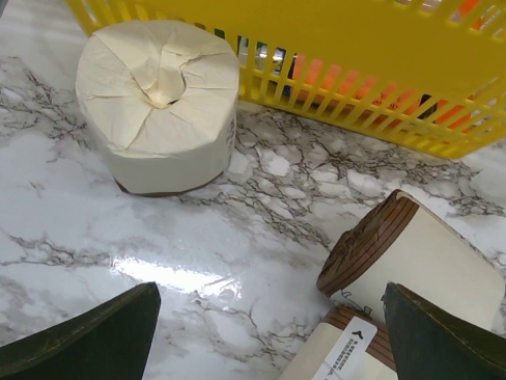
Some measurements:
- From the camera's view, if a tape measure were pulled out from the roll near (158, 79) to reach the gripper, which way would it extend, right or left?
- Right.
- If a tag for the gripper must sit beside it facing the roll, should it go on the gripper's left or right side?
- Left.
